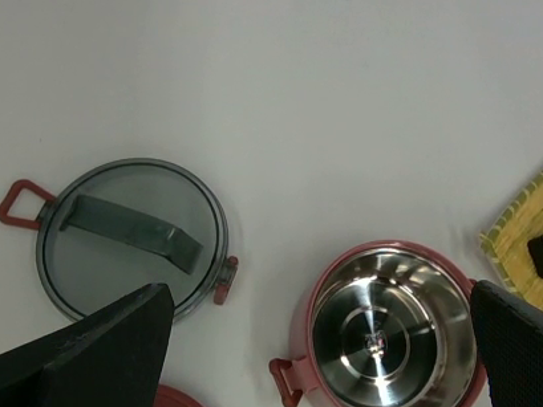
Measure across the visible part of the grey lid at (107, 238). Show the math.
Physical size: about 14.2 cm
Endpoints: (39, 237), (227, 240)
Apparent size = sqrt((227 - 39)^2 + (240 - 237)^2) = 188 px
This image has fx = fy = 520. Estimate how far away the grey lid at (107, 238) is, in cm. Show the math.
Depth = focal length * physical size / apparent size = 520 * 14.2 / 188 = 39.3 cm
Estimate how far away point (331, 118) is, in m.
0.500
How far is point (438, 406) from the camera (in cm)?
38.3
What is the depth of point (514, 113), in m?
0.556
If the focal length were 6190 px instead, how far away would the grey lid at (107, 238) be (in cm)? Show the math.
Depth = focal length * physical size / apparent size = 6190 * 14.2 / 188 = 467.5 cm
